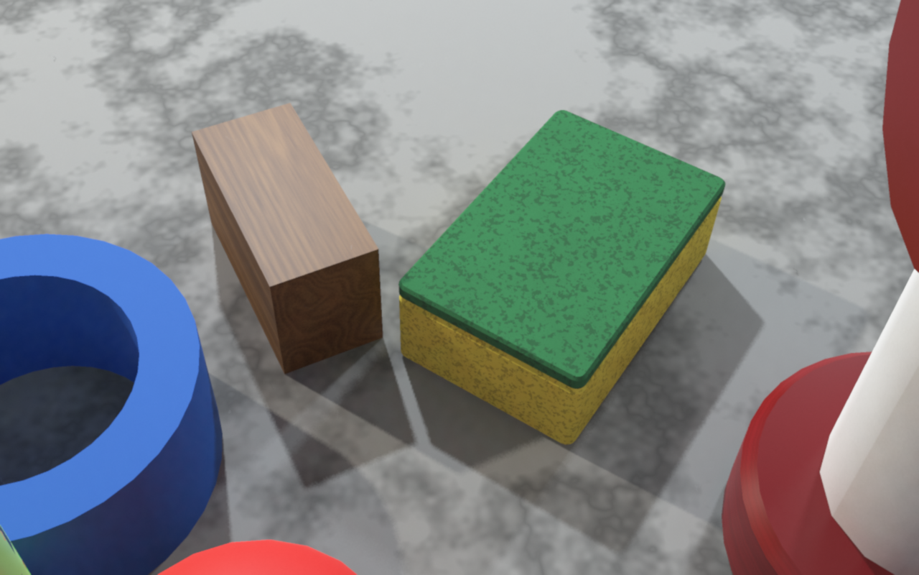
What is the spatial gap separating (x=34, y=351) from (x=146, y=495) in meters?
0.093

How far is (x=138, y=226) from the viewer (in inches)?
16.73

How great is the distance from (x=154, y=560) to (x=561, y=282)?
0.154 meters

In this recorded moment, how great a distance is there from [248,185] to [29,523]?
13.5 centimetres

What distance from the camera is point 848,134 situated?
0.468 meters

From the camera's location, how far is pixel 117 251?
0.352m

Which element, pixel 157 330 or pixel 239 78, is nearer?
pixel 157 330

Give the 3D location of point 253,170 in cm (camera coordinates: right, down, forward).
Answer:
(-7.1, -4.0, 37.9)

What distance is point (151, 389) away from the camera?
0.318m

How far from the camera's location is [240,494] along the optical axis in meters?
0.351

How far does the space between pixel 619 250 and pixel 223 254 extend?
0.494ft

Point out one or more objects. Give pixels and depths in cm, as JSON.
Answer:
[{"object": "sponge", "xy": [558, 272], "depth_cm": 36.3}]

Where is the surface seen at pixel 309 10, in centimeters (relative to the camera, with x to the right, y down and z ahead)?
(-7.1, -13.0, 51.7)

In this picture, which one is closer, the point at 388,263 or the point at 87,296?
the point at 87,296

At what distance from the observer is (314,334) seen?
37.3 cm

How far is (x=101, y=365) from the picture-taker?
14.93 inches

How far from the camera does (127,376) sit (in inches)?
14.87

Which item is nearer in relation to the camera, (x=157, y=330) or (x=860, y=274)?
(x=157, y=330)
